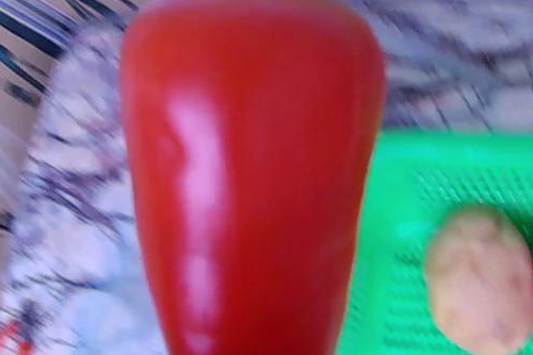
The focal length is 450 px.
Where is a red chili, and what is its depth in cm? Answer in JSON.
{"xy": [252, 75], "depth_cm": 4.9}
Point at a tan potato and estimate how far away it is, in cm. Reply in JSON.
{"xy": [480, 275], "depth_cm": 23.3}
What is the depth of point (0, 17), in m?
0.509
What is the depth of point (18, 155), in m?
0.569
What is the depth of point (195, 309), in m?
0.061
